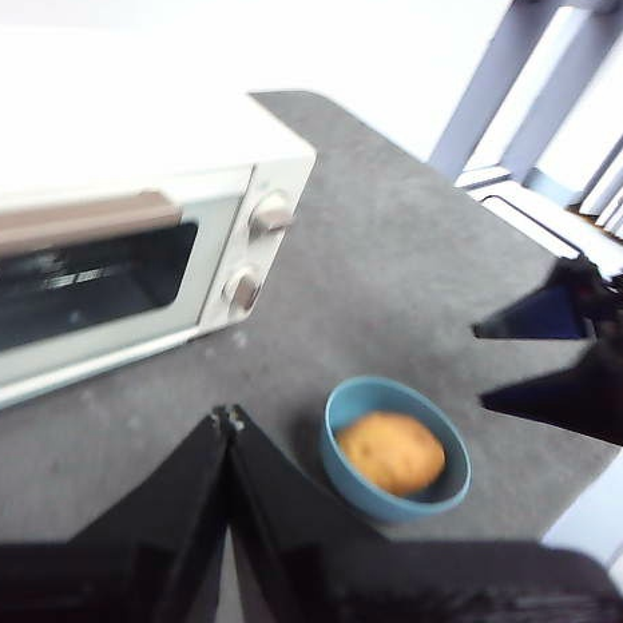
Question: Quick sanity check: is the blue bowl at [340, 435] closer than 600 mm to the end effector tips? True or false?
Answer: True

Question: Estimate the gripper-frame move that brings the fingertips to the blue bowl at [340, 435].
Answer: The gripper should go 92 mm to the right, 204 mm down and 322 mm forward.

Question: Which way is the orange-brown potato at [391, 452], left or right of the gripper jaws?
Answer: The answer is right.

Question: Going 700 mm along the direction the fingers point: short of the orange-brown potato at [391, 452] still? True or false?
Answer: False

